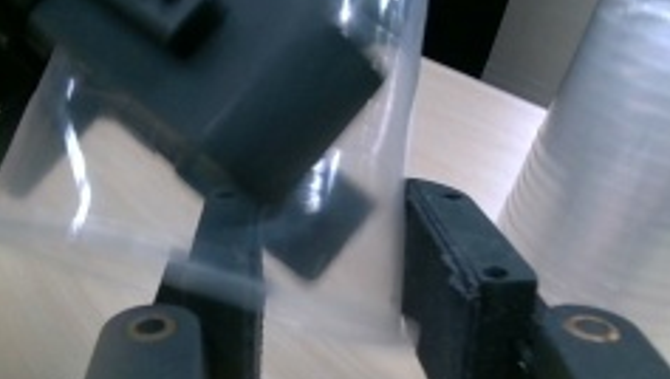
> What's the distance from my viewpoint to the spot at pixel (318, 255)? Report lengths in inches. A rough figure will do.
4 inches.
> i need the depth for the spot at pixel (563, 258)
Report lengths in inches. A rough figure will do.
7 inches.
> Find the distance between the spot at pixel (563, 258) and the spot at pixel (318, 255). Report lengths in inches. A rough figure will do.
4 inches.
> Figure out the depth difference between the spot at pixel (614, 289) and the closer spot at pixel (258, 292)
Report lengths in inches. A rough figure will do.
3 inches.
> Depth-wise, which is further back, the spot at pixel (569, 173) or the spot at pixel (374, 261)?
The spot at pixel (569, 173).
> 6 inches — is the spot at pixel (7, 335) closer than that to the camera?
No.
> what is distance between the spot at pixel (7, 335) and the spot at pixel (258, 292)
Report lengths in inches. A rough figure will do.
9 inches.
